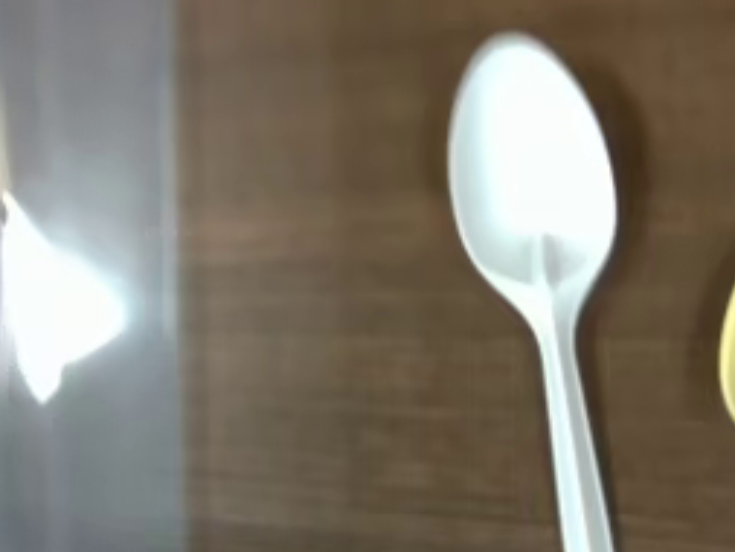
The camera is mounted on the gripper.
Depth to the white spoon at pixel [556, 323], please. Report lengths in centimeters. Return JSON.
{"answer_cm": 22.0}
Is the surface at [489, 475] nearer than 33 centimeters to the camera or not? Return JSON.
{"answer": true}
Could you estimate how far the surface at [114, 524] is from the camera? Report lengths in centimeters. Return JSON.
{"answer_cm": 25.8}
Depth reading at the surface at [669, 97]? Report lengths in centimeters. Return JSON.
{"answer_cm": 22.0}
depth from camera for the surface at [434, 106]
Report lengths in centimeters. Return JSON.
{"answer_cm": 23.5}
Give me the depth of the surface at [649, 300]. Report lengths in centimeters. Return JSON.
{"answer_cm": 22.1}
What's the range from the camera to the surface at [437, 303]? Report lengths in centimeters. Return JSON.
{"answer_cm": 23.5}
